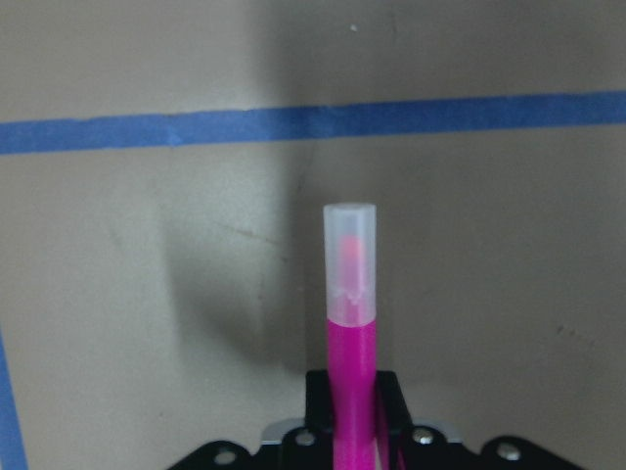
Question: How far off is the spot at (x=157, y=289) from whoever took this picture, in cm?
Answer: 15.6 centimetres

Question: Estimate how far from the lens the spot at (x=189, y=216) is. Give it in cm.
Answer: 15.1 centimetres

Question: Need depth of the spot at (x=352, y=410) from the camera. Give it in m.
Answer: 0.135 metres

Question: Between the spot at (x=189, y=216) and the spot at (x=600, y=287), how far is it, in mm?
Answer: 143 millimetres

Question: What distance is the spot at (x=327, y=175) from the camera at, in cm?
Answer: 14.8 centimetres

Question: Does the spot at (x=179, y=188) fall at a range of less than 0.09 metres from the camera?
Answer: no

